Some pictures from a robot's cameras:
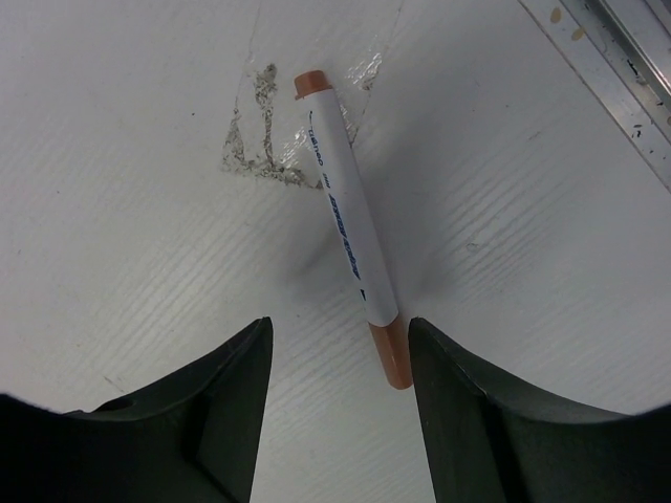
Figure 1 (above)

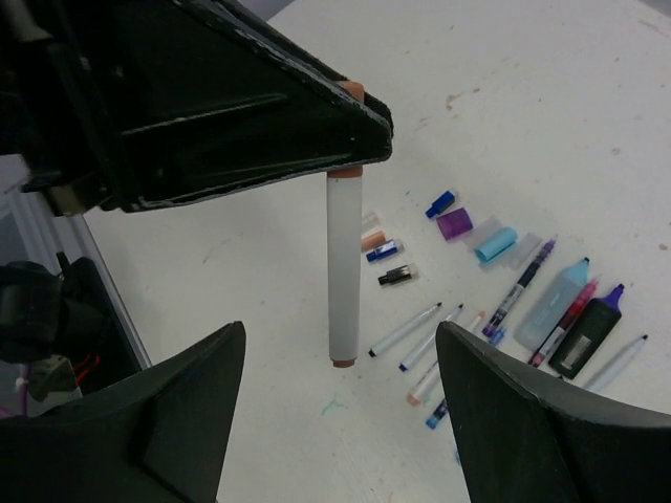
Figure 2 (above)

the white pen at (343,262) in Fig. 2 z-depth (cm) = 15.2
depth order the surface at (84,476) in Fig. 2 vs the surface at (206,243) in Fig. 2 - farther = surface at (206,243) in Fig. 2
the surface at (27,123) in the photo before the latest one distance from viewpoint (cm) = 15.6
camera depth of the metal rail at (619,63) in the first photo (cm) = 13.7
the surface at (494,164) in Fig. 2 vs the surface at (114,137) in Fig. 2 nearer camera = surface at (114,137) in Fig. 2
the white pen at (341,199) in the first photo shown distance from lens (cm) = 14.8
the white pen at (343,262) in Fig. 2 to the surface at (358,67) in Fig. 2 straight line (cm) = 45.2
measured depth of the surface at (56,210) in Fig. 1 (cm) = 16.7
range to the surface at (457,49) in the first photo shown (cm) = 13.6
